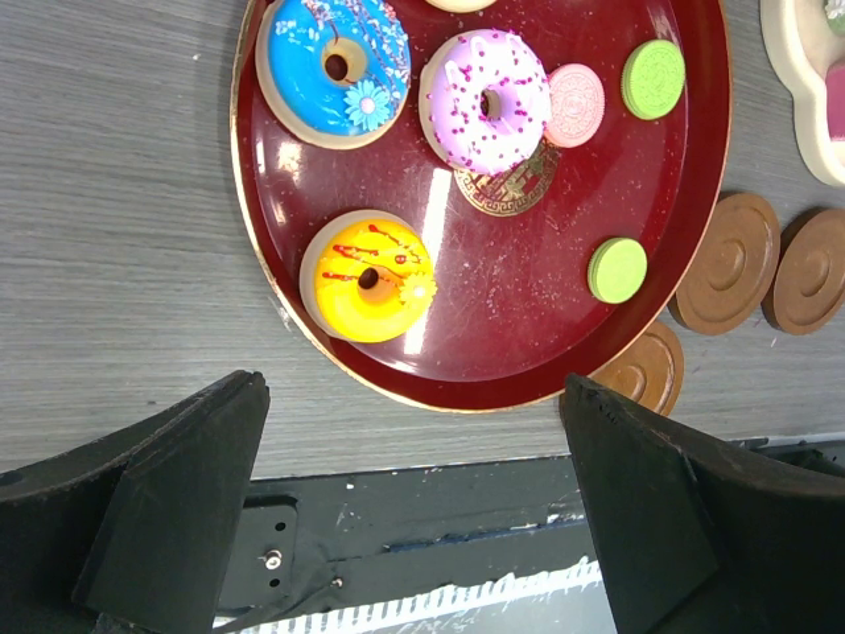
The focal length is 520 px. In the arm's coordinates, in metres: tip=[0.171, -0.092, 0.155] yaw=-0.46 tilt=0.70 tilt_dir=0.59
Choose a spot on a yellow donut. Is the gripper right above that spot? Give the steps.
Yellow donut: pixel (367, 287)
Spot straight below the gripper: (322, 296)
Offset right in the picture: about 0.027 m
Offset up in the picture: about 0.000 m
Picture right, in the arm's axes = (cos(yaw), sin(yaw)) = (cos(-0.46), sin(-0.46)) = (0.896, -0.444)
Picture up, in the arm's axes = (-sin(yaw), cos(yaw)) = (0.444, 0.896)
Move = offset right * picture right + offset up * picture up = 0.027 * (0.896, -0.444) + 0.000 * (0.444, 0.896) = (0.024, -0.012) m
Target = tip + move = (0.171, -0.092) + (0.024, -0.012) = (0.195, -0.104) m
Length of the move = sqrt(0.024^2 + (-0.012)^2) = 0.027 m
Lined up (within 0.02 m)? 0.027 >= 0.02, so no
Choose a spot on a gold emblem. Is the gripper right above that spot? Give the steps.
Gold emblem: pixel (511, 192)
Spot straight below the gripper: (322, 296)
Offset right in the picture: about 0.119 m
Offset up in the picture: about 0.047 m
Picture right, in the arm's axes = (cos(yaw), sin(yaw)) = (cos(-0.46), sin(-0.46)) = (0.896, -0.444)
Picture up, in the arm's axes = (-sin(yaw), cos(yaw)) = (0.444, 0.896)
Move = offset right * picture right + offset up * picture up = 0.119 * (0.896, -0.444) + 0.047 * (0.444, 0.896) = (0.127, -0.011) m
Target = tip + move = (0.171, -0.092) + (0.127, -0.011) = (0.298, -0.103) m
Length of the move = sqrt(0.127^2 + (-0.011)^2) = 0.127 m
Lined up (within 0.02 m)? 0.127 >= 0.02, so no
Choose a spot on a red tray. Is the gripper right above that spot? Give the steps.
Red tray: pixel (515, 322)
Spot straight below the gripper: (322, 296)
Offset right in the picture: about 0.128 m
Offset up in the picture: about -0.036 m
Picture right, in the arm's axes = (cos(yaw), sin(yaw)) = (cos(-0.46), sin(-0.46)) = (0.896, -0.444)
Picture up, in the arm's axes = (-sin(yaw), cos(yaw)) = (0.444, 0.896)
Move = offset right * picture right + offset up * picture up = 0.128 * (0.896, -0.444) + (-0.036) * (0.444, 0.896) = (0.099, -0.089) m
Target = tip + move = (0.171, -0.092) + (0.099, -0.089) = (0.270, -0.181) m
Length of the move = sqrt(0.099^2 + (-0.089)^2) = 0.133 m
Lined up (within 0.02 m)? 0.133 >= 0.02, so no
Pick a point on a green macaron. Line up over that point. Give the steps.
Green macaron: pixel (655, 69)
Spot straight below the gripper: (322, 296)
Offset right in the picture: about 0.210 m
Offset up in the picture: about 0.119 m
Picture right, in the arm's axes = (cos(yaw), sin(yaw)) = (cos(-0.46), sin(-0.46)) = (0.896, -0.444)
Picture up, in the arm's axes = (-sin(yaw), cos(yaw)) = (0.444, 0.896)
Move = offset right * picture right + offset up * picture up = 0.210 * (0.896, -0.444) + 0.119 * (0.444, 0.896) = (0.241, 0.013) m
Target = tip + move = (0.171, -0.092) + (0.241, 0.013) = (0.412, -0.079) m
Length of the move = sqrt(0.241^2 + 0.013^2) = 0.241 m
Lined up already (within 0.02 m)? 0.241 >= 0.02, so no
